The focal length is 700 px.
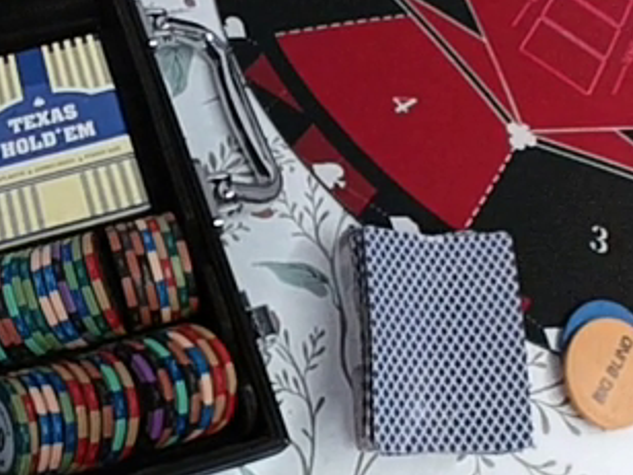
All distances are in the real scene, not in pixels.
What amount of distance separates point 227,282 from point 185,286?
0.016 m

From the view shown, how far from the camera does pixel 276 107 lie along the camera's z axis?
321 mm

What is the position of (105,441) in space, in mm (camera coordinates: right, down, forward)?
(-67, 66, 211)

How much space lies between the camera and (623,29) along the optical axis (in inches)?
15.68

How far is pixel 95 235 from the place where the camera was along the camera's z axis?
0.779 feet

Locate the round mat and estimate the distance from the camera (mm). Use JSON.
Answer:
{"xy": [564, 3], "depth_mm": 398}

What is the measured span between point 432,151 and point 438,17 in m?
0.091

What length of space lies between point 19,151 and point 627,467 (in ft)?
0.945

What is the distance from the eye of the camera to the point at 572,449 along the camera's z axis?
274mm

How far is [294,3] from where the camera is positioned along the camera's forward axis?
355 millimetres

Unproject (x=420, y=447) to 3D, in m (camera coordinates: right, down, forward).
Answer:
(0.037, 0.072, 0.235)

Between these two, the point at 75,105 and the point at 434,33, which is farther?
the point at 434,33

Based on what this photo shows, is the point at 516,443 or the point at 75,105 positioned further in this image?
the point at 75,105

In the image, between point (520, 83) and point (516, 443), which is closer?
point (516, 443)

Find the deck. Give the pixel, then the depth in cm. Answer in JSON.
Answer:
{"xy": [434, 338], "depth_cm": 25.6}

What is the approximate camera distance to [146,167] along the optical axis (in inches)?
10.76

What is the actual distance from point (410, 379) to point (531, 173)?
137 millimetres

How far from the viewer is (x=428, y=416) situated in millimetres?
242

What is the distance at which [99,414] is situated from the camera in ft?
0.692
